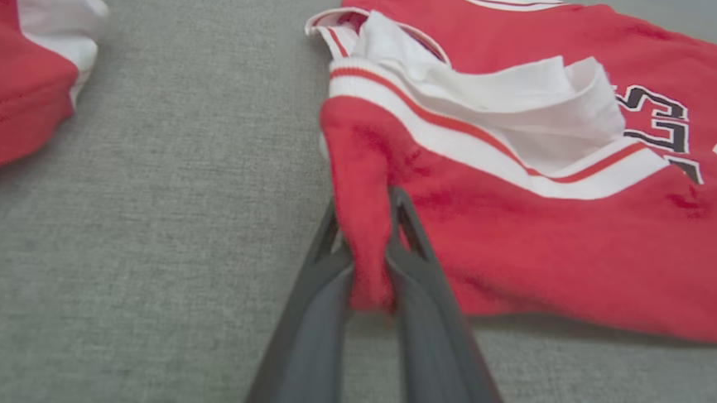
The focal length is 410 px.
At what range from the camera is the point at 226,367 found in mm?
119

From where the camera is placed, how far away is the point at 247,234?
0.141 meters

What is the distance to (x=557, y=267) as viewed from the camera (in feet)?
0.455

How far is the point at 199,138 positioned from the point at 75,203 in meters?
0.047

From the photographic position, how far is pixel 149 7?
21.3 cm

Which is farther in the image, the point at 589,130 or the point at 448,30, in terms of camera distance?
the point at 448,30

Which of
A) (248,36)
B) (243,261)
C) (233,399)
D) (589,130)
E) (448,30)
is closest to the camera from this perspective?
(233,399)

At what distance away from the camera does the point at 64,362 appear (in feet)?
0.375

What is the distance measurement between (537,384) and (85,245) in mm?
149

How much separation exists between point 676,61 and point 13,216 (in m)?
0.369

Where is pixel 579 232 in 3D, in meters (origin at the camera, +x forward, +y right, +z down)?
(0.150, 0.084, 0.012)

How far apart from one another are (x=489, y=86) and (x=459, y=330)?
10.0cm

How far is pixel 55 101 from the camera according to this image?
144mm

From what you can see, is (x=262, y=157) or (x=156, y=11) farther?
(x=156, y=11)

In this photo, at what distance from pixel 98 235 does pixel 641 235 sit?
0.197 meters

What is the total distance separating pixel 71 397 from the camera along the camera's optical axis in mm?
110

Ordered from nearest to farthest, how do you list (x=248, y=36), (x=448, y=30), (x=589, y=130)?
(x=589, y=130) → (x=248, y=36) → (x=448, y=30)

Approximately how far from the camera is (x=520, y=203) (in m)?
0.143

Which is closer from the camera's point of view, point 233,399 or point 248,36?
point 233,399

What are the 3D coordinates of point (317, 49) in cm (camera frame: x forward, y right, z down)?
(20.8, -2.2, -7.9)

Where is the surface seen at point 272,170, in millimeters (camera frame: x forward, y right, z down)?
(157, -33, -12)

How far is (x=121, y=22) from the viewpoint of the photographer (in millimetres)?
201

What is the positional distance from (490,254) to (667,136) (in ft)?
0.508
